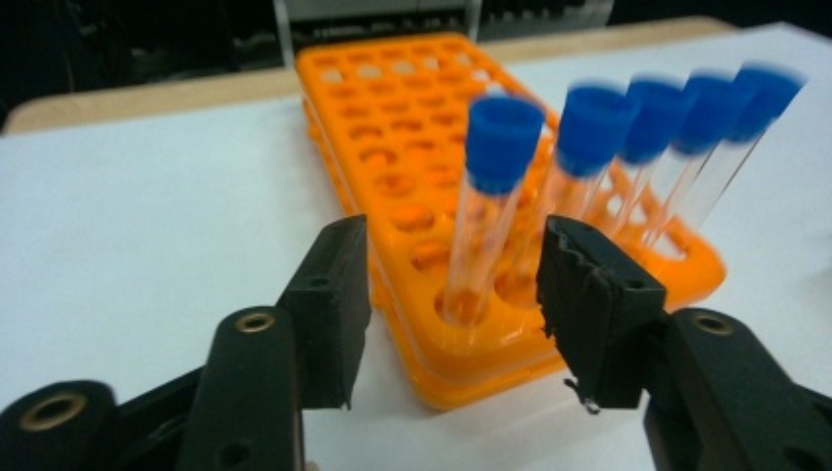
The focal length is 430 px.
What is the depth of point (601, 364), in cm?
7.6
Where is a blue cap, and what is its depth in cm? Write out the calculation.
Location: (599, 112)
Opposite edges: (571, 175), (608, 89)
Apparent span = sqrt((608 - 571)**2 + (175 - 89)**2) = 94 px
Real span ~ 2.1 cm
Depth = focal length * real span / apparent span = 430 * 2.1 / 94 = 9.6 cm
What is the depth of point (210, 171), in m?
0.264
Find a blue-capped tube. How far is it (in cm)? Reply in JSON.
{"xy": [507, 118], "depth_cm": 9.1}
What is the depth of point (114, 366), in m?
0.172
